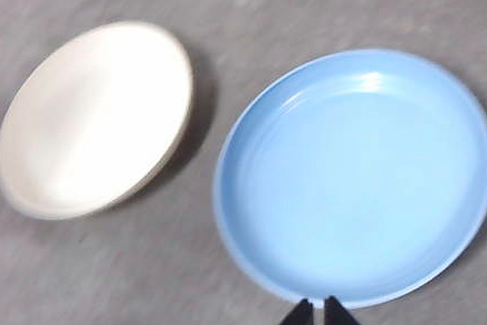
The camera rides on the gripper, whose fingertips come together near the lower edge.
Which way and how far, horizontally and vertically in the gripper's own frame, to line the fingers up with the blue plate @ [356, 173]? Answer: right by 30 millimetres / down by 49 millimetres
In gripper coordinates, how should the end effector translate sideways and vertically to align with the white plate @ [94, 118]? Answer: left by 209 millimetres / down by 35 millimetres
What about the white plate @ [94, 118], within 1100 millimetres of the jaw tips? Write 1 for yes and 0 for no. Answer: 1
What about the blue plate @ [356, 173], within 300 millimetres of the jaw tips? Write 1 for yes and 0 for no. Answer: 1
